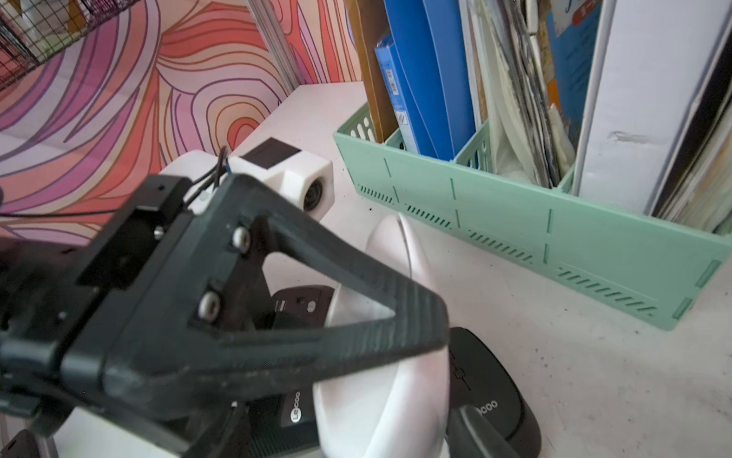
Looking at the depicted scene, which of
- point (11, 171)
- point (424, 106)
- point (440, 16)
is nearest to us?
point (440, 16)

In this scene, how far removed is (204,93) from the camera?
653 millimetres

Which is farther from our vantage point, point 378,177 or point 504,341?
point 378,177

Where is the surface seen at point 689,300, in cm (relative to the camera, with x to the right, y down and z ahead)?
(19.3, 4.0, 19.2)

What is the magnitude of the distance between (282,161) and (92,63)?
22.29 inches

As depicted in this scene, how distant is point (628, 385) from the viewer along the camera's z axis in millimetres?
207

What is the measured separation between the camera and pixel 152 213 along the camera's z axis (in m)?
0.106

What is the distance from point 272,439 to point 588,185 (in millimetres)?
258

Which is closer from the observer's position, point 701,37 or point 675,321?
point 701,37

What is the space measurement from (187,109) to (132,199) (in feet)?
2.082

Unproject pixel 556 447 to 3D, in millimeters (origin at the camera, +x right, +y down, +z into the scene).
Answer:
(122, 131, 197)

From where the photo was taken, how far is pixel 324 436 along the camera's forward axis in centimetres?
8.3

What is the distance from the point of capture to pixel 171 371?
2.85 inches

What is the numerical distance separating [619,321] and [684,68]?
159 mm

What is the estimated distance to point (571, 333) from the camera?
237 mm

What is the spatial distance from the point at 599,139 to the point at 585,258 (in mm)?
77

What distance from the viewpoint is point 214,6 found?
2.088 feet

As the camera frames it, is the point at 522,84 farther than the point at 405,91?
No

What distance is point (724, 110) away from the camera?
153 mm

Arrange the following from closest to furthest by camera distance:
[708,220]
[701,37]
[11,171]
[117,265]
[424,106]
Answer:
[117,265] → [701,37] → [708,220] → [424,106] → [11,171]

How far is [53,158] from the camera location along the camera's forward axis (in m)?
0.500

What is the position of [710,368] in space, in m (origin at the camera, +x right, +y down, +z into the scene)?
(0.216, 0.082, 0.200)

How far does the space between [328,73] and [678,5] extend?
69.1 cm
